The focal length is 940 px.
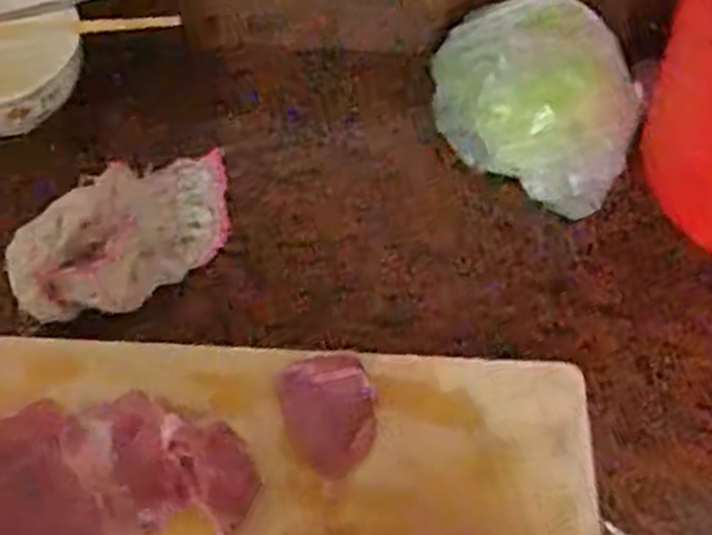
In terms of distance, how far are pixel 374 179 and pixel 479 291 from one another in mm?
108

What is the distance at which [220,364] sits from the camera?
1.678 ft

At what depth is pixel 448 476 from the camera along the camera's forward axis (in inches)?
18.61

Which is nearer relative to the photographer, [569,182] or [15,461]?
[15,461]

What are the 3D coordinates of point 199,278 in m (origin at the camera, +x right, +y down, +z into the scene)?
(-0.095, 0.007, 0.570)

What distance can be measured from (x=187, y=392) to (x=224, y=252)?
110 millimetres

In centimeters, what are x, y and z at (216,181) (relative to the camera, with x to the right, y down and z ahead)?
(-8.9, -5.5, 60.1)

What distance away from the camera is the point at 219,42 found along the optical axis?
63.9 cm

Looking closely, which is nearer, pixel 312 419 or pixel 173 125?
pixel 312 419

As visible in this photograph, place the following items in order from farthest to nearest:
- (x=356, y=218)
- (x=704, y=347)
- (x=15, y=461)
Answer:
1. (x=356, y=218)
2. (x=704, y=347)
3. (x=15, y=461)

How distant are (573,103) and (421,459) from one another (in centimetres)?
23.9

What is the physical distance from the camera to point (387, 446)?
482mm

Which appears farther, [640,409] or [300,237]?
[300,237]

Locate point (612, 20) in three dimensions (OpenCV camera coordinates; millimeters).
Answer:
(173, -166, 634)

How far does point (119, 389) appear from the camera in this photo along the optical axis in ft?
1.652

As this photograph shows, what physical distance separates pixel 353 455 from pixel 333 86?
0.281 metres

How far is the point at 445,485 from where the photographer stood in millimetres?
470

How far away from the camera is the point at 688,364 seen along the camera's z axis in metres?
0.540

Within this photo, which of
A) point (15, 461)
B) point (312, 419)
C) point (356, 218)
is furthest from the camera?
point (356, 218)

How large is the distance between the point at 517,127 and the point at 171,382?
25.5 centimetres

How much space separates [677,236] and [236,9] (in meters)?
0.326

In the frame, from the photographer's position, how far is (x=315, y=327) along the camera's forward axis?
1.834 ft

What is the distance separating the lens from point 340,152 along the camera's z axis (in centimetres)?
62.8
